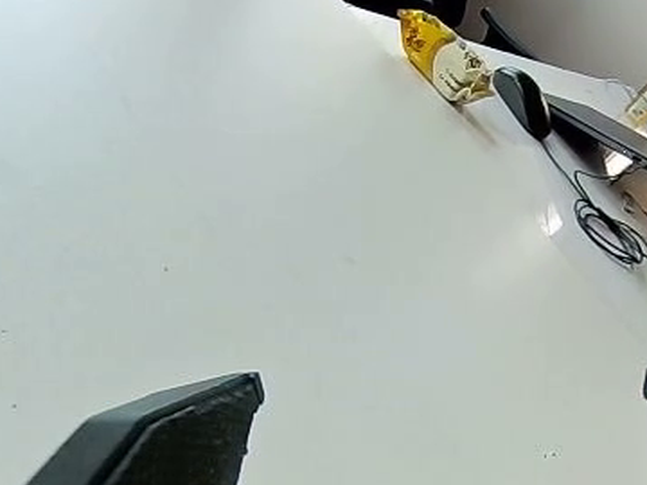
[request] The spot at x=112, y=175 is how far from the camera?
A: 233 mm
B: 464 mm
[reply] A
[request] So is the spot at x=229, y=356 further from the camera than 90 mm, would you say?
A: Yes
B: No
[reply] A
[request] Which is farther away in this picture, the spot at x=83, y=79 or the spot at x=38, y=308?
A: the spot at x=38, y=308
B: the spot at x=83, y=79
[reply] B
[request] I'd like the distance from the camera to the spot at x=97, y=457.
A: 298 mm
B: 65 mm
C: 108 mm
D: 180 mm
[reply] B
